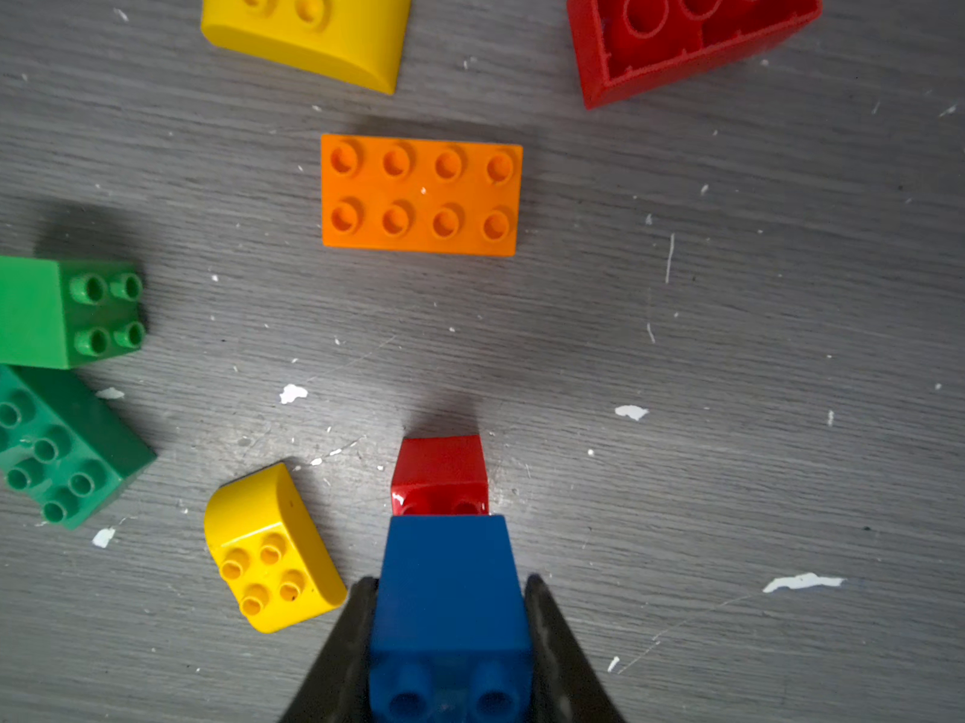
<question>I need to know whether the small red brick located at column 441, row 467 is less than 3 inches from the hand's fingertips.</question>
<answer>yep</answer>
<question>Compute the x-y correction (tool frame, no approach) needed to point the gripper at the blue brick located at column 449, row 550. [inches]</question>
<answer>It needs 0.1 inches left and 0.3 inches up.</answer>
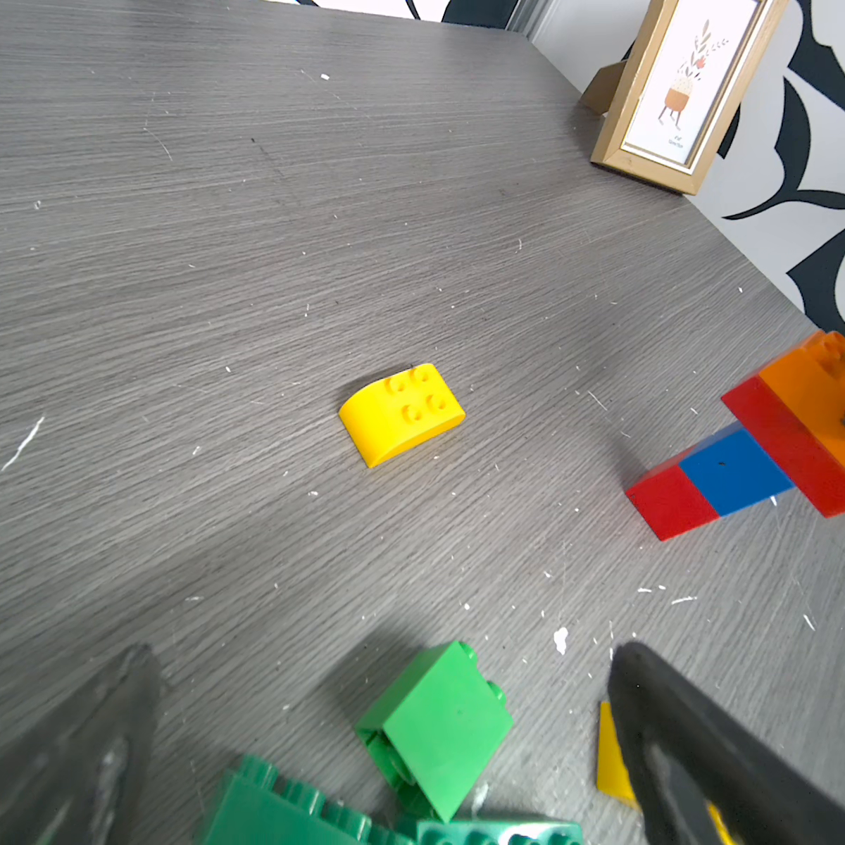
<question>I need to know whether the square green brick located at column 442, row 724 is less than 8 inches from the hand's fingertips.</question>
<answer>yep</answer>
